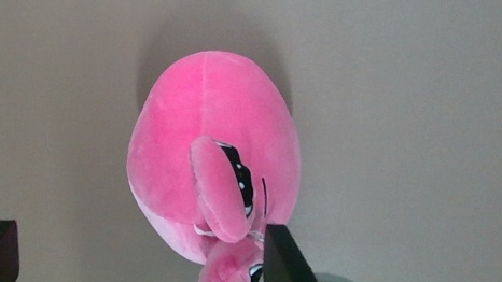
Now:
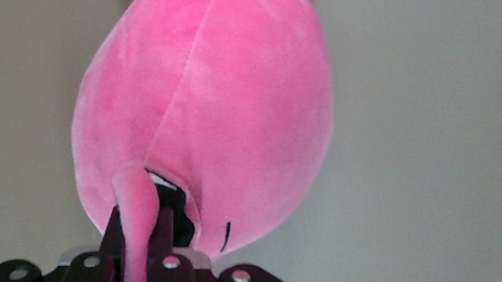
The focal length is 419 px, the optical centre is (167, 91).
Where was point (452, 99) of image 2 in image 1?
[465, 185]
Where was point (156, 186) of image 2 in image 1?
moved
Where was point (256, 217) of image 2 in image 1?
moved
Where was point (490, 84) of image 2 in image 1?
[494, 172]
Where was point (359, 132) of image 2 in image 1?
[390, 216]
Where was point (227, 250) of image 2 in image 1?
moved
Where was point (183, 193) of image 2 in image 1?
moved
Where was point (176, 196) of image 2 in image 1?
moved
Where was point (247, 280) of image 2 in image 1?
on the gripper
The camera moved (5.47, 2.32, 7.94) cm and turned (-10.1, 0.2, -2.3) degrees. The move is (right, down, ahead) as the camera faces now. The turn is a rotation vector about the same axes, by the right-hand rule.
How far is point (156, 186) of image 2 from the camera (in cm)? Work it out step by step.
Match in image 1: it moved, so can't triangulate
Estimated depth ≈ 15.4 cm
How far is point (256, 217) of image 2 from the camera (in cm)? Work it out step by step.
Match in image 1: it moved, so can't triangulate
Estimated depth ≈ 19.3 cm
